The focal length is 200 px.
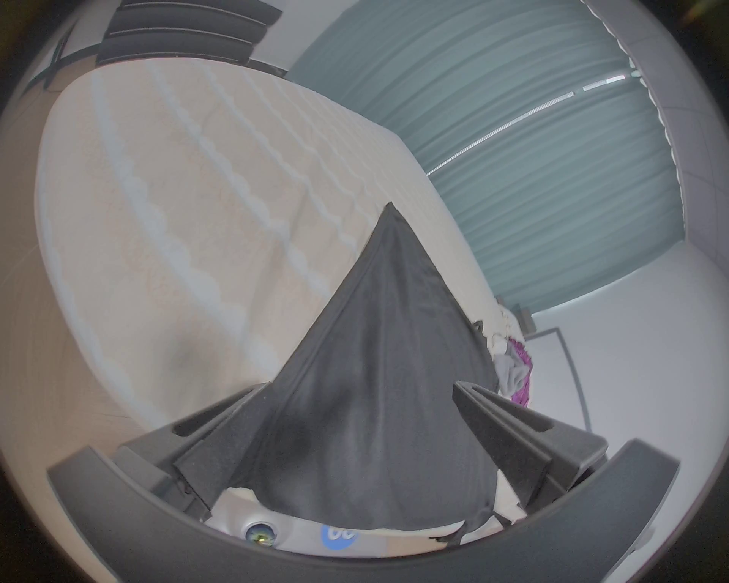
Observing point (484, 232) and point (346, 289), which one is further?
point (484, 232)

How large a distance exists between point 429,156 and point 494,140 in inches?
20.54

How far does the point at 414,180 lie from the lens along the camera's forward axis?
69.5cm

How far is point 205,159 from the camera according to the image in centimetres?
11.8

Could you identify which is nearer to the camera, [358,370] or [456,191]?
[358,370]

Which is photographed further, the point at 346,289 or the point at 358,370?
the point at 346,289

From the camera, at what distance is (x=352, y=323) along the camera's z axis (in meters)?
0.176

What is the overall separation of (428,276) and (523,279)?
1.869 metres

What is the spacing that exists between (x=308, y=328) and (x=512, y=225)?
186.0cm

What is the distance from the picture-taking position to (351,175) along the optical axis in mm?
302

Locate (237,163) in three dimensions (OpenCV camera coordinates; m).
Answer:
(-0.117, -0.118, 0.142)

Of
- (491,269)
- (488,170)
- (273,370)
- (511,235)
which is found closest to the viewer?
(273,370)

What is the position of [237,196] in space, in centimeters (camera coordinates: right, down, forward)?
(-10.3, -7.7, 13.4)

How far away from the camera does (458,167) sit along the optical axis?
1.289 m

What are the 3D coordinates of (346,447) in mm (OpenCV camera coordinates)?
(-13, 120, 126)

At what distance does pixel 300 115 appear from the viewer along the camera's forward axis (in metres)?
0.263

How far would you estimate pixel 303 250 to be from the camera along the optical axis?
0.555 ft

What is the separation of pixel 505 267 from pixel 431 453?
1.919 meters

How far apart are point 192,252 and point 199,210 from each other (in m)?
0.035

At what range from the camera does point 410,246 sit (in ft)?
1.118

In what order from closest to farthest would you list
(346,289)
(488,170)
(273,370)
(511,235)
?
1. (273,370)
2. (346,289)
3. (488,170)
4. (511,235)

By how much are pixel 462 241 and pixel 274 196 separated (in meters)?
1.074

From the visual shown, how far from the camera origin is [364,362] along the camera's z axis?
0.169 metres
